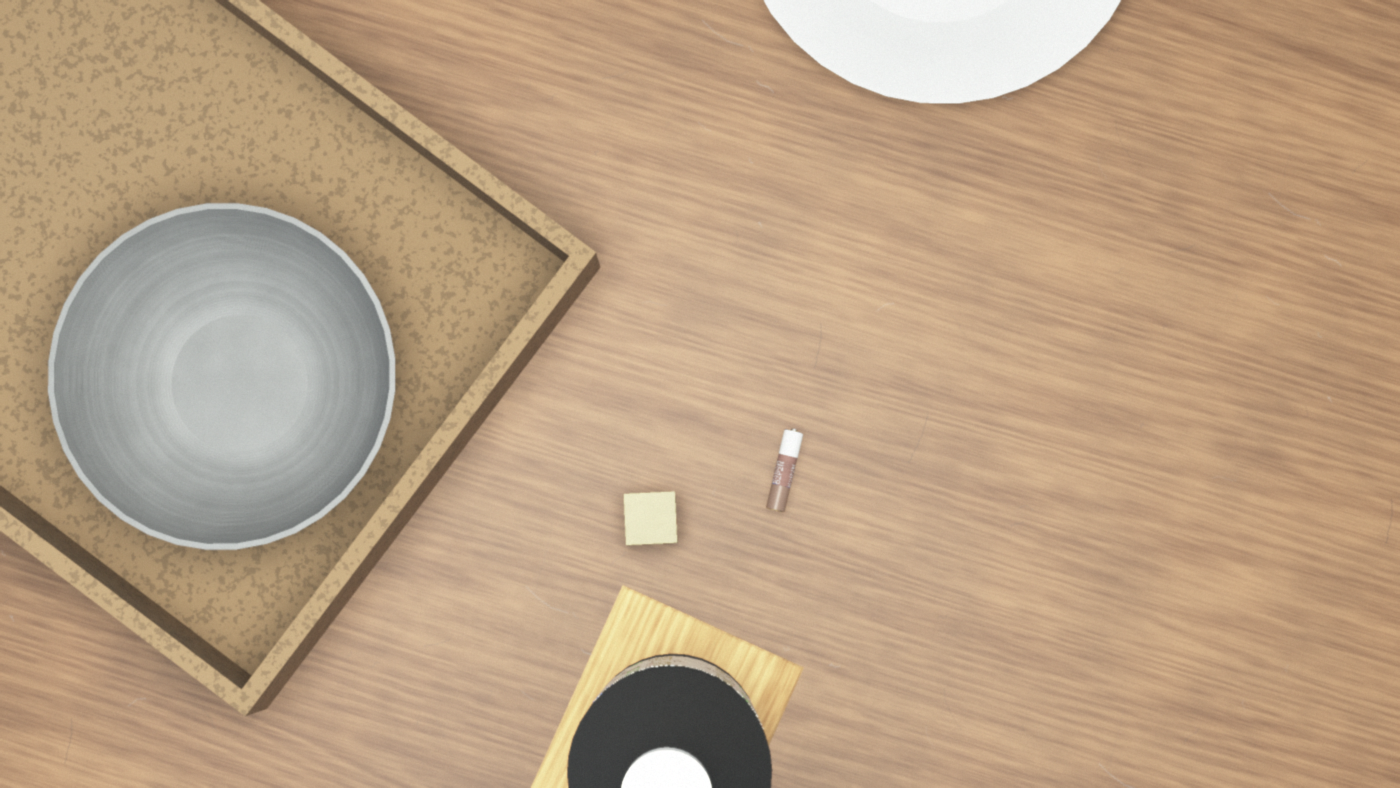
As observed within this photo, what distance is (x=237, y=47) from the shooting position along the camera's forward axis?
156.6 centimetres

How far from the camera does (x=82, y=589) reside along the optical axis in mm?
1476

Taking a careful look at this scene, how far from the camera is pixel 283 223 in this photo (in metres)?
1.50

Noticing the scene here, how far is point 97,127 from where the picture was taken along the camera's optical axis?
5.128 ft

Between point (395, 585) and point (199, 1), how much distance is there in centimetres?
33.7

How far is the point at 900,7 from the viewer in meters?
1.57

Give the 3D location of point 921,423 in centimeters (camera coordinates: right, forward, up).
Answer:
(12.1, 155.7, -1.6)

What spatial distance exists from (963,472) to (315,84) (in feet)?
1.35

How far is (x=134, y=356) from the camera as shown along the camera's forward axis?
1.54 metres

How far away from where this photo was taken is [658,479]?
1555mm

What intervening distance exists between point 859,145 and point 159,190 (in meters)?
0.38

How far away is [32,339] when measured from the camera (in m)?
1.56

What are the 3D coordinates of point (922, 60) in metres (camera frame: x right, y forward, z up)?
(0.121, 1.556, 0.181)

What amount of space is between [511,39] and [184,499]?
30.7 cm

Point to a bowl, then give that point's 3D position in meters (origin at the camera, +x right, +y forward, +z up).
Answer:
(221, 376), at (-0.259, 1.551, 0.009)
